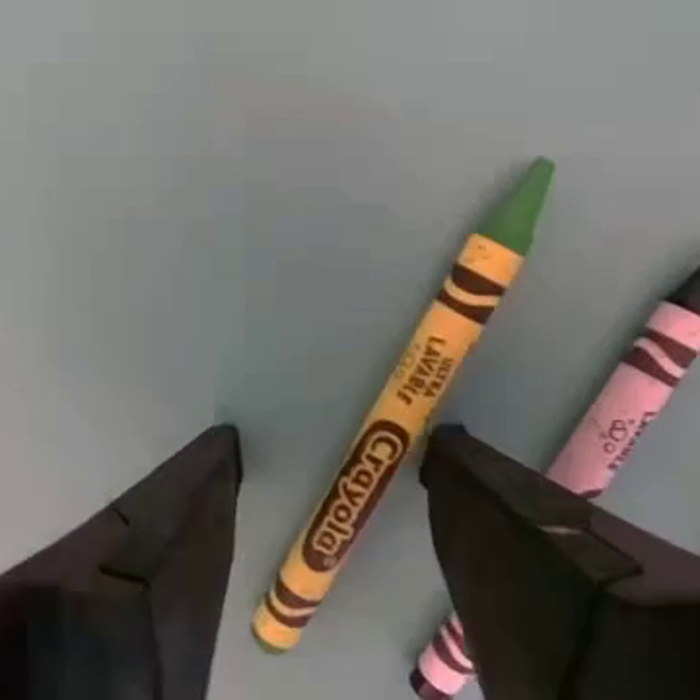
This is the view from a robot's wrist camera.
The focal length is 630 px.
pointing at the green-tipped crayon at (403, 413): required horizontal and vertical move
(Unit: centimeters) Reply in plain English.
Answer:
Getting the TCP in line with the green-tipped crayon at (403, 413) takes 0.9 centimetres right and 1.2 centimetres up.
